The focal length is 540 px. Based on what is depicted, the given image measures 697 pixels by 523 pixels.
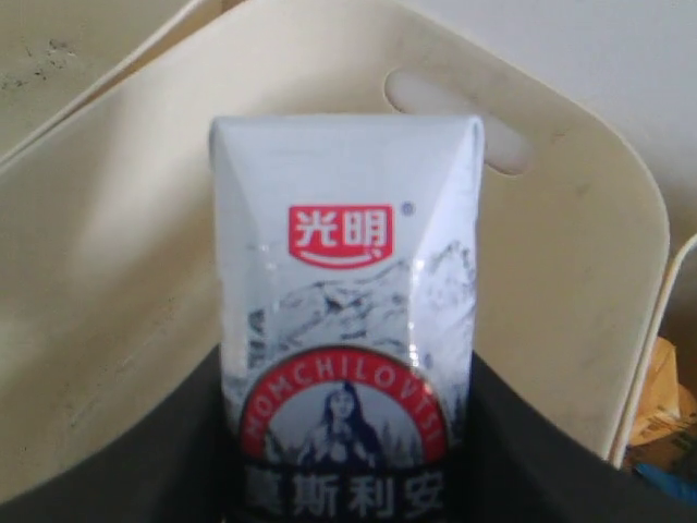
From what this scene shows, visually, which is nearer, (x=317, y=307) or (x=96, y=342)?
(x=317, y=307)

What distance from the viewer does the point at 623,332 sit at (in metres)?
0.166

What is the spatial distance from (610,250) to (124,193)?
0.592 ft

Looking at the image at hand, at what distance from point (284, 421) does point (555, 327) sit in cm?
15.7

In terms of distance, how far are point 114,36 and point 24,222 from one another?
202 millimetres

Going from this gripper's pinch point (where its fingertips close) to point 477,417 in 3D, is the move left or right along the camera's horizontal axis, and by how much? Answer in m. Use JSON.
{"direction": "right", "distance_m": 0.021}

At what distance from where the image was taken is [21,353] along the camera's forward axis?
200 mm

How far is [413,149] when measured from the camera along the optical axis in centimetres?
8.1

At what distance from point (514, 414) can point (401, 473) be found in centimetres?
2.0

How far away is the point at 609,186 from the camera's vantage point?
204mm

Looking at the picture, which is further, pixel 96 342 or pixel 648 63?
pixel 96 342

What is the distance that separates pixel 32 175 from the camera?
0.531 ft

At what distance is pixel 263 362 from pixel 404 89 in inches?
7.68

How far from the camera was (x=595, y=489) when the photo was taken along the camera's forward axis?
0.209 feet

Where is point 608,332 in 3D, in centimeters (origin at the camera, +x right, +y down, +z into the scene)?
(8.3, 3.0, 17.2)

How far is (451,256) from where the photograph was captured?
8.2cm

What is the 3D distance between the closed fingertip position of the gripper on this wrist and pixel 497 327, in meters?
0.170

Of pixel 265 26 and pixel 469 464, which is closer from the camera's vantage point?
pixel 469 464

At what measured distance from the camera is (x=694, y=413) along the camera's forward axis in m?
0.187

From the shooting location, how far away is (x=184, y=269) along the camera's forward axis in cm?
28.0

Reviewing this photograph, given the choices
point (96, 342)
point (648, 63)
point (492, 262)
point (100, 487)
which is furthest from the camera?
point (492, 262)

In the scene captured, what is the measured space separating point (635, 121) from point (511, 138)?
0.156 ft

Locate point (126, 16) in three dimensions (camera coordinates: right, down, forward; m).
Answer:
(-0.126, -0.127, 0.310)

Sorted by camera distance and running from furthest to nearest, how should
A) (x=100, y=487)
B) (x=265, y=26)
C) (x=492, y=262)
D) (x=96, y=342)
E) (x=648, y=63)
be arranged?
(x=492, y=262) → (x=96, y=342) → (x=265, y=26) → (x=648, y=63) → (x=100, y=487)

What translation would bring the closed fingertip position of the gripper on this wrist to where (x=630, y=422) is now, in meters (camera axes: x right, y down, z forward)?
(0.076, 0.017, 0.025)

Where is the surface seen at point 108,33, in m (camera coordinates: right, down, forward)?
(-0.144, -0.125, 0.328)

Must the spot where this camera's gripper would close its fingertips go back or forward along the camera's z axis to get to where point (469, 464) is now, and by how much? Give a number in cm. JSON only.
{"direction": "back", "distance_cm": 3.9}
